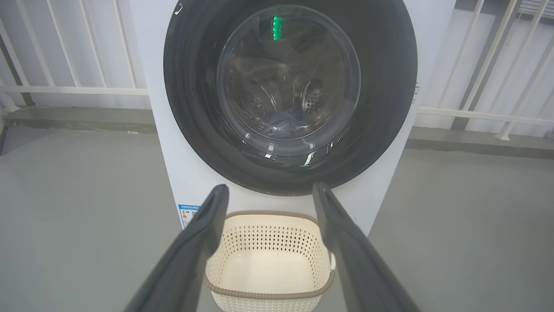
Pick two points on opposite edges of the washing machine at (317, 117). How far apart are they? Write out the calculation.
Physical size ≈ 57.1 cm
Edges: (154, 117), (414, 117)
Apparent size = 414 − 154 = 260 px
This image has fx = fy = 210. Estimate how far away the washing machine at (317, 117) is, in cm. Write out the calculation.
Depth = focal length × physical size ÷ apparent size = 210 × 57.1 ÷ 260 = 46.1 cm
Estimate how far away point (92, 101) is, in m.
1.165
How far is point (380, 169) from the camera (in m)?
0.522
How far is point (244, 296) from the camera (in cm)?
37.6
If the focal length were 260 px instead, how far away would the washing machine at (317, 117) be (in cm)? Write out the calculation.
Depth = focal length × physical size ÷ apparent size = 260 × 57.1 ÷ 260 = 57.1 cm
